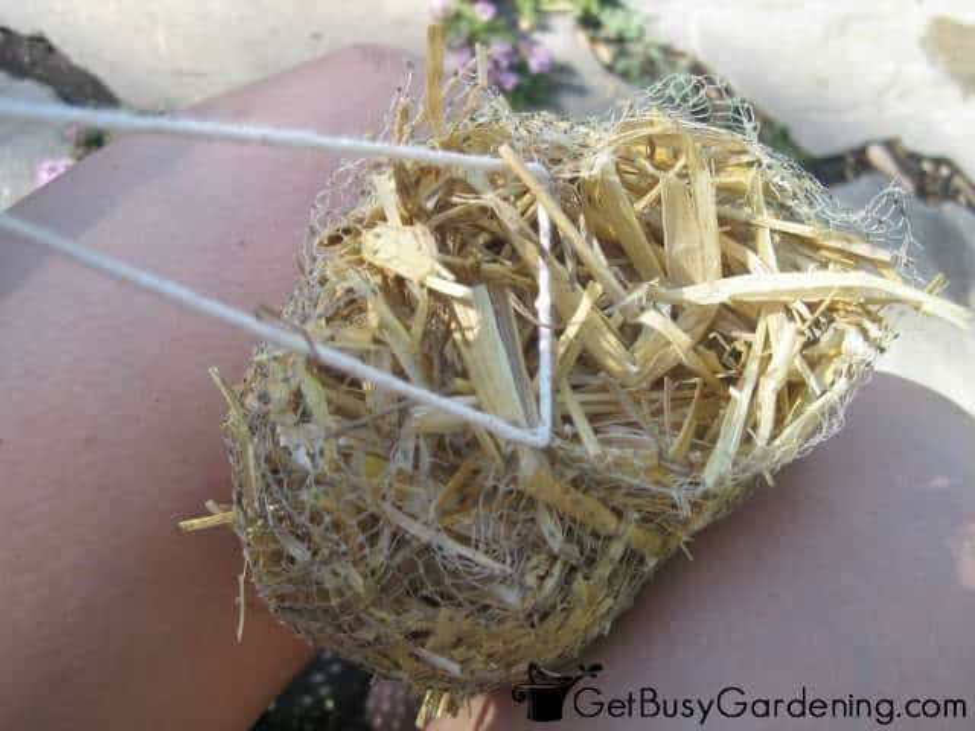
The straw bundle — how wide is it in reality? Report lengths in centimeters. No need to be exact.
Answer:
Close to 10 cm.
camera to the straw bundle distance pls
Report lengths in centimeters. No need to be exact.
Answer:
It's roughly 28 cm from the lens.
